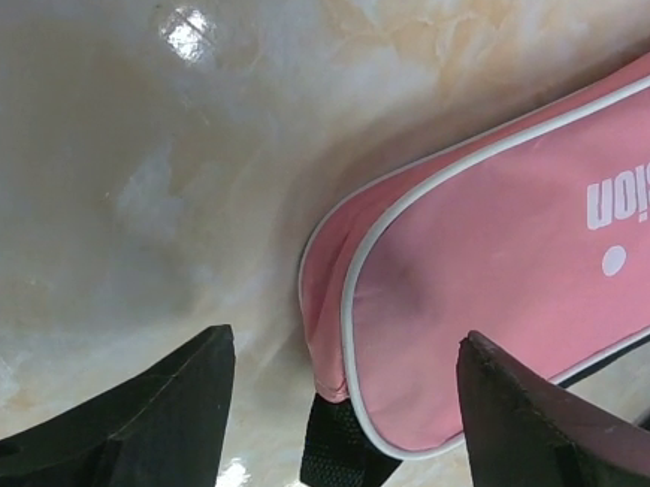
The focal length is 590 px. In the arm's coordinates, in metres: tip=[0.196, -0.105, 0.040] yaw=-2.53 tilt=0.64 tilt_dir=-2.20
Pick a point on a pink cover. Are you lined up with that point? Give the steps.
Pink cover: pixel (555, 286)
Spot straight below the gripper: (327, 332)
Offset right in the picture ≈ 0.073 m
Offset up in the picture ≈ -0.009 m, after correcting for the viewing angle (in raw pixels, the point is above the landing spot)
Picture right, in the arm's axes = (cos(yaw), sin(yaw)) = (cos(-2.53), sin(-2.53)) = (-0.819, -0.574)
Picture up, in the arm's axes = (-sin(yaw), cos(yaw)) = (0.574, -0.819)
Move = offset right × picture right + offset up × picture up = 0.073 × (-0.819, -0.574) + (-0.009) × (0.574, -0.819) = (-0.065, -0.035) m
Target = tip + move = (0.196, -0.105) + (-0.065, -0.035) = (0.131, -0.140) m
Length of the move = √((-0.065)² + (-0.035)²) = 0.074 m
Lined up (within 0.02 m)? 0.074 ≥ 0.02, so no
